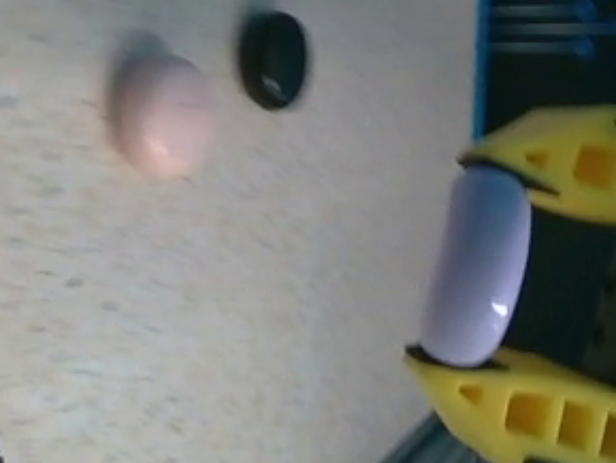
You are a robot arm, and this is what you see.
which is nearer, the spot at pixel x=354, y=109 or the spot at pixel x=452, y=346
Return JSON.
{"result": "spot at pixel x=452, y=346"}

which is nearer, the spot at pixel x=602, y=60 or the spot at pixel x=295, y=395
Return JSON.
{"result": "spot at pixel x=295, y=395"}

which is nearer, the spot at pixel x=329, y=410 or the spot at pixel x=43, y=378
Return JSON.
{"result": "spot at pixel x=43, y=378"}

